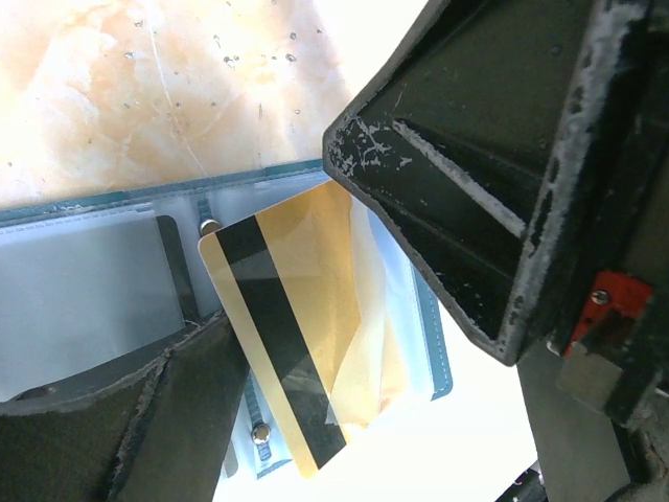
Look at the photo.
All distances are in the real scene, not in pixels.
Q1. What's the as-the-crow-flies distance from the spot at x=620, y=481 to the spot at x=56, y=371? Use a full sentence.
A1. Between the spot at x=620, y=481 and the spot at x=56, y=371, the distance is 14.0 cm.

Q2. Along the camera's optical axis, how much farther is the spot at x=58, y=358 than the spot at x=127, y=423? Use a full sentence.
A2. The difference in camera distance, the spot at x=58, y=358 minus the spot at x=127, y=423, is 5.2 cm.

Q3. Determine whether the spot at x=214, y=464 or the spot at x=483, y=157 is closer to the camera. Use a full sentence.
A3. Of the spot at x=483, y=157 and the spot at x=214, y=464, the one nearer the lens is the spot at x=483, y=157.

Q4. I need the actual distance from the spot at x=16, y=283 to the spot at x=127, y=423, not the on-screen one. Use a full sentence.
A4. A straight line from the spot at x=16, y=283 to the spot at x=127, y=423 would be 7.1 cm long.

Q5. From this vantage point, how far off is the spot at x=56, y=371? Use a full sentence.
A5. The distance between the lens and the spot at x=56, y=371 is 13.3 cm.

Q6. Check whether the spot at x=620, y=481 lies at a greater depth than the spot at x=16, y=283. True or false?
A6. False.

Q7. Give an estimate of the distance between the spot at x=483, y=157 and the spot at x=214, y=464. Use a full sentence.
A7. The straight-line distance between the spot at x=483, y=157 and the spot at x=214, y=464 is 10.2 cm.

